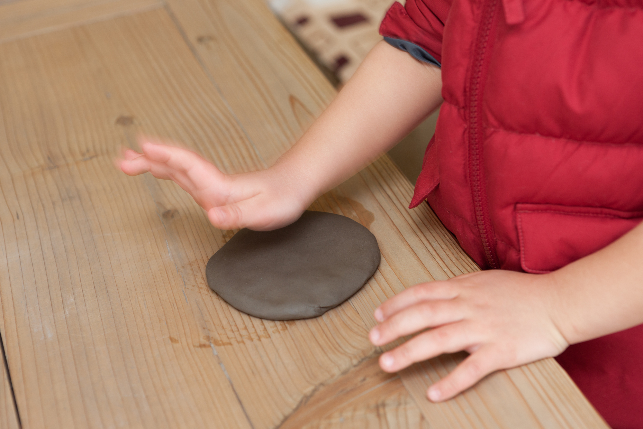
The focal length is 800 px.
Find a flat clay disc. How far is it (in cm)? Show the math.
Position in the image: (294, 267)
Edge pixels: (208, 284), (378, 249)
Apparent size = √((378 − 208)² + (284 − 249)²) = 174 px
Physical size ≈ 10.5 cm
Depth = focal length × physical size ÷ apparent size = 800 × 10.5 ÷ 174 = 48.3 cm
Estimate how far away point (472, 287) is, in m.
0.458
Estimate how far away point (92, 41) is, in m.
0.664
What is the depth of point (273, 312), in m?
0.456
